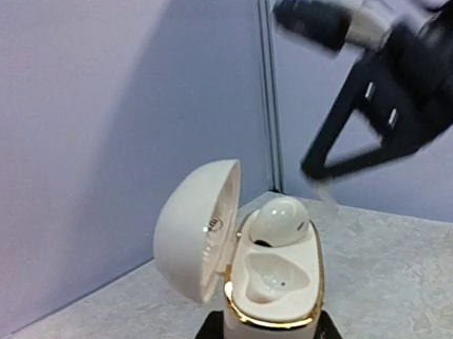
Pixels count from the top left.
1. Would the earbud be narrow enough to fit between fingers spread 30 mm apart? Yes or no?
yes
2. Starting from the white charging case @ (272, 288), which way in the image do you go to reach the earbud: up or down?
up
